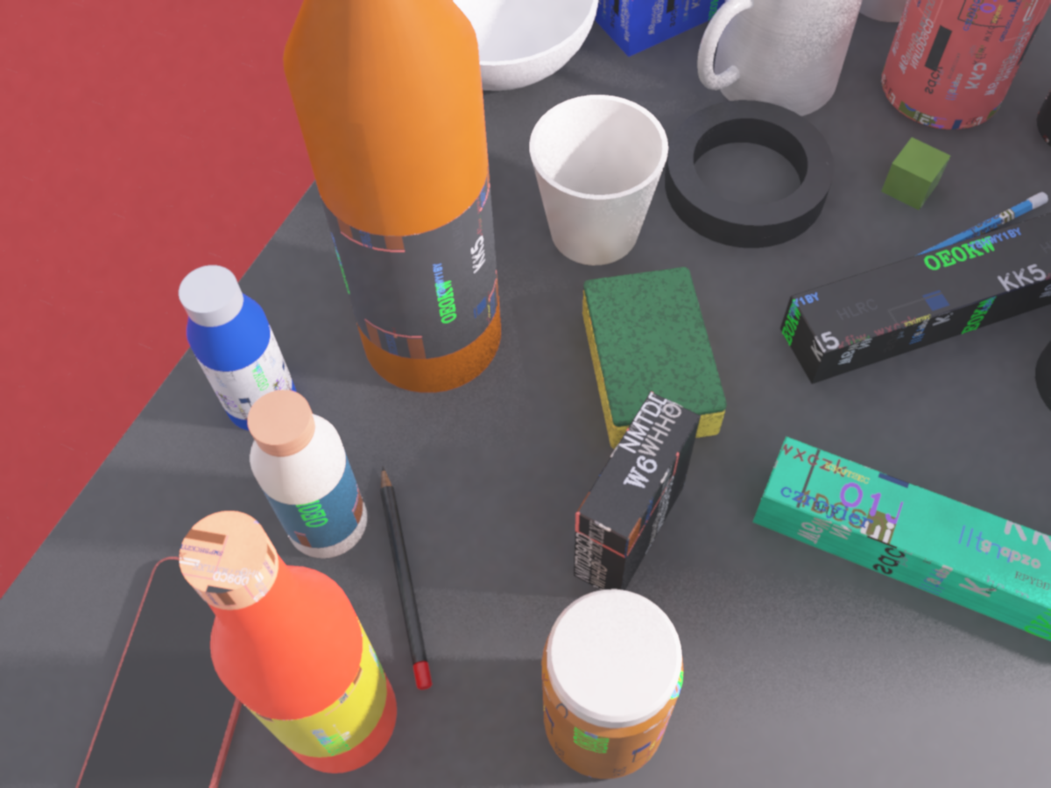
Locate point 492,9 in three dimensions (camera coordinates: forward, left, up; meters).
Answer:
(0.827, 0.025, 0.293)

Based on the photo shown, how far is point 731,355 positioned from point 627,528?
0.192 meters

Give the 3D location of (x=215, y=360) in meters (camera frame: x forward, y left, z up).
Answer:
(0.586, 0.168, 0.018)

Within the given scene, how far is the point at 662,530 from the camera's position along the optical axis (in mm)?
619

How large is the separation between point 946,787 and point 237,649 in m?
0.362

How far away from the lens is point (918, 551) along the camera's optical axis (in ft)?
1.870

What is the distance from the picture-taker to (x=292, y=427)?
20.31 inches

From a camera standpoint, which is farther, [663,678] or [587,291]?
[587,291]

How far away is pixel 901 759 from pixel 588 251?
347 millimetres

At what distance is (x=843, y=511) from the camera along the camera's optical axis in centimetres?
58.2

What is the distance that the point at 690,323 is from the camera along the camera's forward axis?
64.7 centimetres

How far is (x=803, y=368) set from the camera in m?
0.668

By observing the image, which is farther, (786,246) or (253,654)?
(786,246)

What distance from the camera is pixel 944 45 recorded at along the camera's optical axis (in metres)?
0.702

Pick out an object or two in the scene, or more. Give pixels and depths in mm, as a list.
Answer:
- bottle (306, 474): 535 mm

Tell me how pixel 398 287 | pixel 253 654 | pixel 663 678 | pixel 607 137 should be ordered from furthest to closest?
pixel 607 137, pixel 398 287, pixel 663 678, pixel 253 654

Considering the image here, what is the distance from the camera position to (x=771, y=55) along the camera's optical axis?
727 millimetres

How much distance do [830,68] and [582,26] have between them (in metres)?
0.172
